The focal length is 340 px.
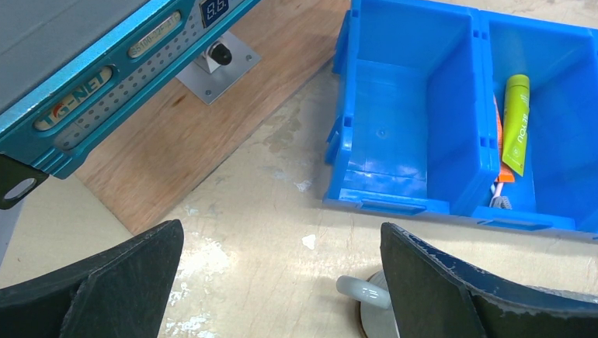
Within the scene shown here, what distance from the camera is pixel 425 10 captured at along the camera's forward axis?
39.0 centimetres

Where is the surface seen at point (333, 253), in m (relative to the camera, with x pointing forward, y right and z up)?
(0.404, 0.042, -0.102)

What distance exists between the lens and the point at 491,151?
0.34m

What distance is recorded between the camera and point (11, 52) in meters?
0.10

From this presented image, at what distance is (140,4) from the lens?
116 mm

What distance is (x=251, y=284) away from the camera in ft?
1.26

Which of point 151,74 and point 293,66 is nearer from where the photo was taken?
point 151,74

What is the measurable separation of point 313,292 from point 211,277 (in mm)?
119

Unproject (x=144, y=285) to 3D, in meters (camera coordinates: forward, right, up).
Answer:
(0.108, -0.051, -0.038)

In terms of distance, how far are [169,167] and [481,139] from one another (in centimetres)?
34.9

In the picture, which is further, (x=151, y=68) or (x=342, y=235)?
(x=342, y=235)

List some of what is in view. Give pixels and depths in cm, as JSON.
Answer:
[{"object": "lime-green tube", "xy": [516, 125], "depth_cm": 44.0}, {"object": "blue bin", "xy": [398, 206], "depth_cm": 38.4}, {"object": "counter", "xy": [259, 201], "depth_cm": 41.3}]

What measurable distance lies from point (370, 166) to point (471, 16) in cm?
21.1

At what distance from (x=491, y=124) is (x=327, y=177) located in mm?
194

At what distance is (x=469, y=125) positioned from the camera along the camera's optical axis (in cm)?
36.0

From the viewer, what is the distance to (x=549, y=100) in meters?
0.45

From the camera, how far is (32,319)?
0.205 ft

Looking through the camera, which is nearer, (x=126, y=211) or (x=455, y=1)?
(x=126, y=211)
